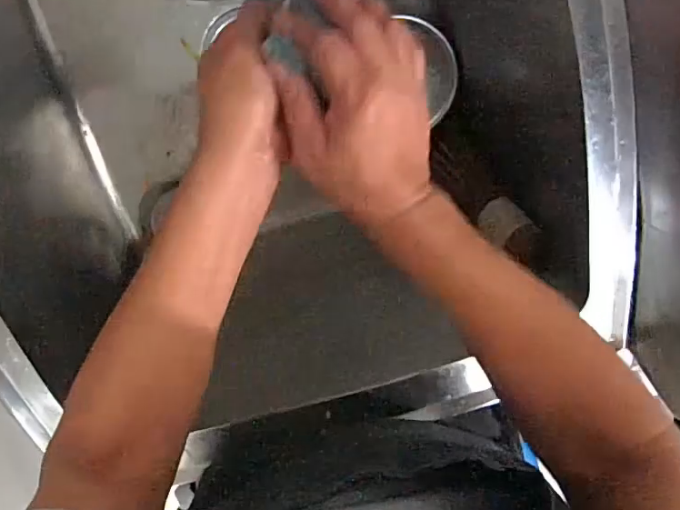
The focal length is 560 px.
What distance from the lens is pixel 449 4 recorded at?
2.054ft

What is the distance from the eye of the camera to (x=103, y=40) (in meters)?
0.620

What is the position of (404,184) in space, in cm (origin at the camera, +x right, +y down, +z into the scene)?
(4.3, -4.6, 36.6)

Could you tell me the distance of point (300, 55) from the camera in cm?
34.7

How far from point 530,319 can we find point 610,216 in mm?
184

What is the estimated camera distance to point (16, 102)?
1.687ft

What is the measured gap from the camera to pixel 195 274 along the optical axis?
0.349 metres

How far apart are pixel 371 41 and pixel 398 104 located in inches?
1.78

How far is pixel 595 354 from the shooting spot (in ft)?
1.076

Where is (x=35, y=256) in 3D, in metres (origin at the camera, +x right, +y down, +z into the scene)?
(-0.308, 0.005, 0.508)

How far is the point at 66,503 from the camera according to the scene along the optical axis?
0.290 meters

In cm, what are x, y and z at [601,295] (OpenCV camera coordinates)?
(25.8, 4.2, 50.6)

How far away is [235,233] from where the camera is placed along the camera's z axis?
1.207 feet

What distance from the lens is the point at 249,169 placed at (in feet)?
1.202
